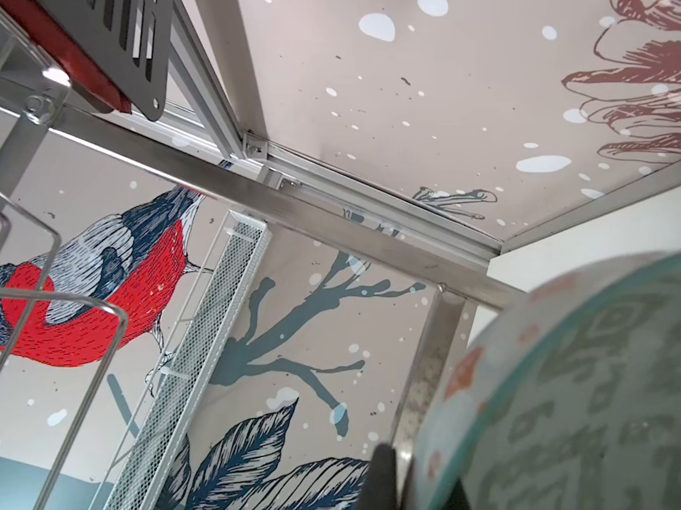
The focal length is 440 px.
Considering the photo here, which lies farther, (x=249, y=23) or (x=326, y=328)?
(x=326, y=328)

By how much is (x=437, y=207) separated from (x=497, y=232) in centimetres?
9.6

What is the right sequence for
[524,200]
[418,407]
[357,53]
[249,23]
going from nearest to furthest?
[418,407] → [357,53] → [249,23] → [524,200]

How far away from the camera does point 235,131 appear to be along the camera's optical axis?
609 mm

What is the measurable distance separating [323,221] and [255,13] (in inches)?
11.43

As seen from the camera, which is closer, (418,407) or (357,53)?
(418,407)

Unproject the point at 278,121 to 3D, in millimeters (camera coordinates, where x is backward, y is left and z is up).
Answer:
(-596, 80, 170)

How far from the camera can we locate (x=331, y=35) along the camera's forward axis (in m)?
0.376

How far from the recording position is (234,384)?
2.191 feet

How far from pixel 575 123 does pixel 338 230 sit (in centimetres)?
25.5

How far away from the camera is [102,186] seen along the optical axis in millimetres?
701

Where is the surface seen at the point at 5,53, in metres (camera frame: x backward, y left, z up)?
(-0.169, 0.115, 0.067)

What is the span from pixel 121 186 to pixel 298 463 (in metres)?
0.455

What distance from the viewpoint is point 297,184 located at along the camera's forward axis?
68.3 cm

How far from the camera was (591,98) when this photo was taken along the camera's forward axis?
292 millimetres

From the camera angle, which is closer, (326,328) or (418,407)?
(418,407)

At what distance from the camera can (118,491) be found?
2.029ft

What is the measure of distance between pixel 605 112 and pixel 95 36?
0.320 m

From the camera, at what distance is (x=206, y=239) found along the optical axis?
2.265ft

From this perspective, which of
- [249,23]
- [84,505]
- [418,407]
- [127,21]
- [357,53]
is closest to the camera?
[418,407]

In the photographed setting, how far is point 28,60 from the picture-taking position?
0.182 meters

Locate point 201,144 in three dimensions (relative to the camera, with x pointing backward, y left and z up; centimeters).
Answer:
(-69.2, 20.4, 15.9)

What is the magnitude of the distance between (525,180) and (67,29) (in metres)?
0.409
